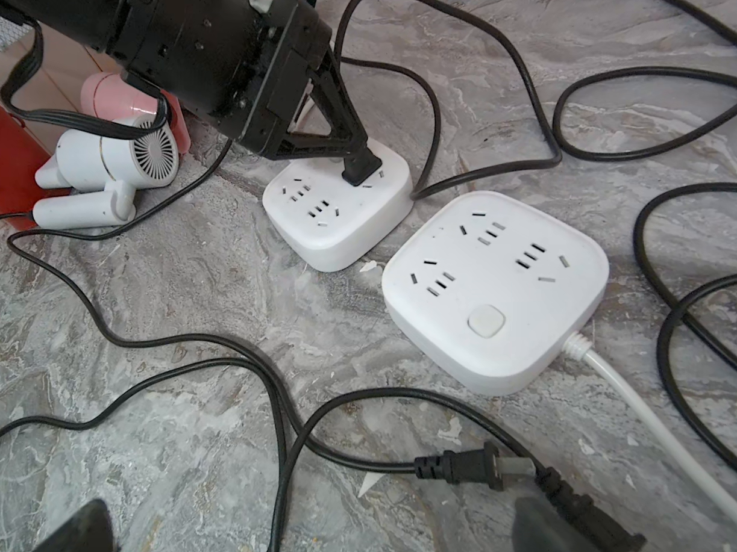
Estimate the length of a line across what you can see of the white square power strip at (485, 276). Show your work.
Actual size ≈ 9.9 cm
Edges: (425, 224), (562, 343)
Size in pixels = sqrt((562 - 425)^2 + (343 - 224)^2) = 181 px
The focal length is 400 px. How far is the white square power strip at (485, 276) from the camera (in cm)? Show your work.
Distance from the camera = focal length * actual size / size in pixels = 400 * 9.9 / 181 = 21.9 cm
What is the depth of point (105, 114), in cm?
46.4
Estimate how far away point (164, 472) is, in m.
0.264
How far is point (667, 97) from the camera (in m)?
0.280
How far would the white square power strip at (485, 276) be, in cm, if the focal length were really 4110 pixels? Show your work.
Distance from the camera = focal length * actual size / size in pixels = 4110 * 9.9 / 181 = 224.8 cm
